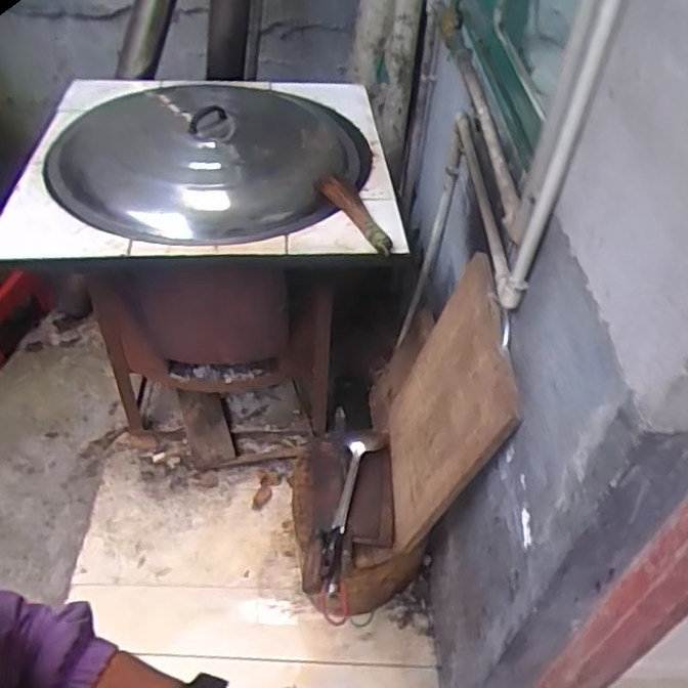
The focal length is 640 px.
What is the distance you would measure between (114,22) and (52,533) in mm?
1281

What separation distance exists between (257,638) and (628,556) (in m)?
0.855

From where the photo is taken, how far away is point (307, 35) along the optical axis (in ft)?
5.111

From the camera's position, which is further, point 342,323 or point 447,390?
point 342,323

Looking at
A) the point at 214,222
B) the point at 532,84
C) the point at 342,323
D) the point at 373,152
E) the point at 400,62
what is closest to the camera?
the point at 532,84

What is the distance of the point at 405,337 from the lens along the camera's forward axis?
1.402 meters

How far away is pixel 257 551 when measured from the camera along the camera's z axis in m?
1.378

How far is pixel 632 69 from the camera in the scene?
1.962 feet

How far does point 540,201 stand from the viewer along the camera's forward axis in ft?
2.503

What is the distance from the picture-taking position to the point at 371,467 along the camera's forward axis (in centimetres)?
124.0

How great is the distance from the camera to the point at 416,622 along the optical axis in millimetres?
1285

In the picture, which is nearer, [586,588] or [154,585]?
[586,588]

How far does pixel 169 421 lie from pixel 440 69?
1033 millimetres

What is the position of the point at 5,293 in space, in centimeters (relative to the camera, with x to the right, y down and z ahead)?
(-91.0, -13.6, 171.0)

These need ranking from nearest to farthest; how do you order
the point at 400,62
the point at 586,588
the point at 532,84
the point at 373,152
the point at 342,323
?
the point at 586,588 → the point at 532,84 → the point at 373,152 → the point at 400,62 → the point at 342,323

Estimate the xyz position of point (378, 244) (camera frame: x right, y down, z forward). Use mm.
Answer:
(57, -167, 1065)

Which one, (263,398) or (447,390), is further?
(263,398)

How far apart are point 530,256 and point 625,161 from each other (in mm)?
218

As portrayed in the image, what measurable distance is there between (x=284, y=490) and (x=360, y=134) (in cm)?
81.6

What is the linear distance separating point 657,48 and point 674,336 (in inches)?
9.71

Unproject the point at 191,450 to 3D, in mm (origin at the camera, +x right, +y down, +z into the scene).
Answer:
(-360, 253, 1505)

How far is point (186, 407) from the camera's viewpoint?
5.026 feet

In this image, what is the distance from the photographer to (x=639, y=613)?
70.8 cm
